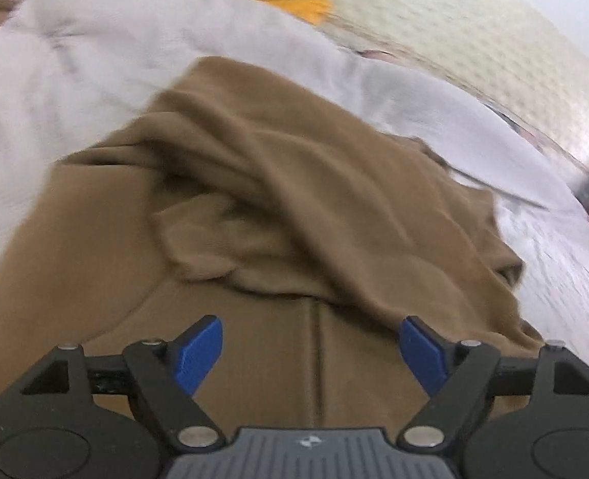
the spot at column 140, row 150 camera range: 37 cm.
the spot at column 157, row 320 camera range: 28 cm.
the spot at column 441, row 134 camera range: 80 cm.
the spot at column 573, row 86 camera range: 99 cm.
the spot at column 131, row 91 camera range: 52 cm.
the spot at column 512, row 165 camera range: 85 cm.
